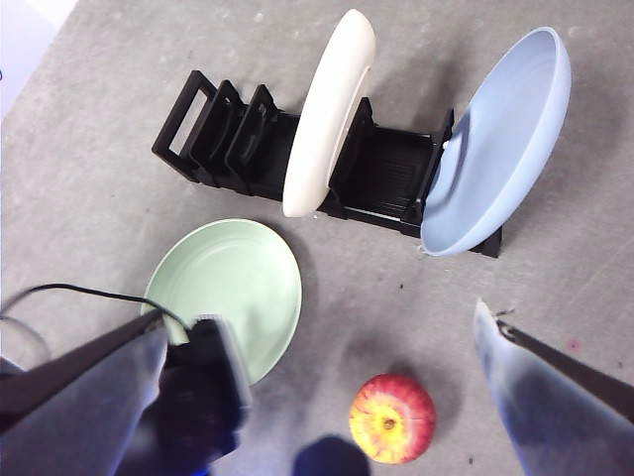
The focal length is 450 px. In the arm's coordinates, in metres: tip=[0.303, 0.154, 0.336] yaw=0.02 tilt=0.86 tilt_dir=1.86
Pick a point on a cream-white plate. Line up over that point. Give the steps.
Cream-white plate: at (331, 110)
Going straight down, the gripper lands at: (418, 405)
Offset right in the image: about -0.035 m
Offset up in the image: about 0.201 m
Image right, in the arm's axes = (cos(yaw), sin(yaw)) = (cos(0.02), sin(0.02)) = (1.000, 0.020)
Image up, in the arm's axes = (-sin(yaw), cos(yaw)) = (-0.020, 1.000)
Move = offset right * image right + offset up * image up = -0.035 * (1.000, 0.020) + 0.201 * (-0.020, 1.000) = (-0.039, 0.200) m
Target = tip + move = (0.303, 0.154) + (-0.039, 0.200) = (0.264, 0.354) m
Length of the move = sqrt((-0.039)^2 + 0.200^2) = 0.204 m
Lined up before the move (within 0.02 m)? 0.204 >= 0.02, so no
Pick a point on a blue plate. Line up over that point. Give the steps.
Blue plate: at (500, 139)
Going straight down, the gripper lands at: (418, 405)
Offset right in the image: about 0.094 m
Offset up in the image: about 0.219 m
Image right, in the arm's axes = (cos(yaw), sin(yaw)) = (cos(0.02), sin(0.02)) = (1.000, 0.020)
Image up, in the arm's axes = (-sin(yaw), cos(yaw)) = (-0.020, 1.000)
Move = offset right * image right + offset up * image up = 0.094 * (1.000, 0.020) + 0.219 * (-0.020, 1.000) = (0.090, 0.221) m
Target = tip + move = (0.303, 0.154) + (0.090, 0.221) = (0.393, 0.375) m
Length of the move = sqrt(0.090^2 + 0.221^2) = 0.239 m
Lined up before the move (within 0.02 m)? 0.239 >= 0.02, so no
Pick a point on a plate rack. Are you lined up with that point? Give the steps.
Plate rack: at (258, 149)
Going straight down, the gripper lands at: (418, 405)
Offset right in the image: about -0.172 m
Offset up in the image: about 0.302 m
Image right, in the arm's axes = (cos(yaw), sin(yaw)) = (cos(0.02), sin(0.02)) = (1.000, 0.020)
Image up, in the arm's axes = (-sin(yaw), cos(yaw)) = (-0.020, 1.000)
Move = offset right * image right + offset up * image up = -0.172 * (1.000, 0.020) + 0.302 * (-0.020, 1.000) = (-0.178, 0.299) m
Target = tip + move = (0.303, 0.154) + (-0.178, 0.299) = (0.125, 0.453) m
Length of the move = sqrt((-0.178)^2 + 0.299^2) = 0.348 m
Lined up (within 0.02 m)? 0.348 >= 0.02, so no
